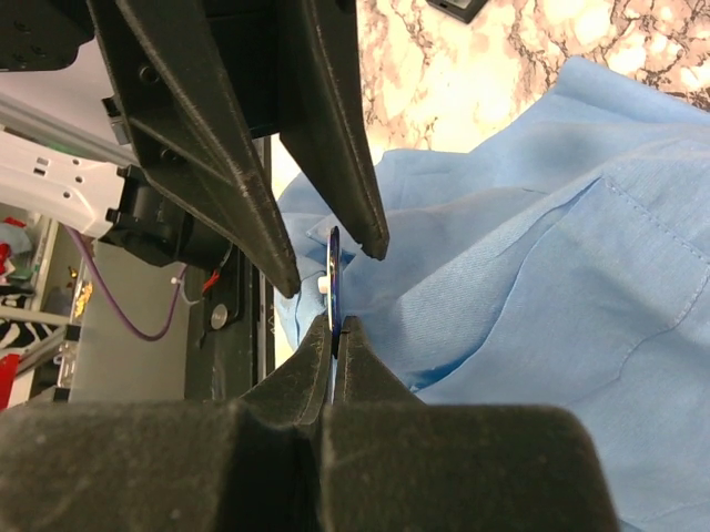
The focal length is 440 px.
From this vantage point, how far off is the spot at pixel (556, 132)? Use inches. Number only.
11.3
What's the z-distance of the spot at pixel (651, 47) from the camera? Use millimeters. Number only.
279
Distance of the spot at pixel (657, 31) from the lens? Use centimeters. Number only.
27.9
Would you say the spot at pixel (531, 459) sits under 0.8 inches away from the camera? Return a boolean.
False
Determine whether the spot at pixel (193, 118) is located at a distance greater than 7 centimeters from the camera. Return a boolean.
True
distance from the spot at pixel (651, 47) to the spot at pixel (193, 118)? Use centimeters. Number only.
30.4
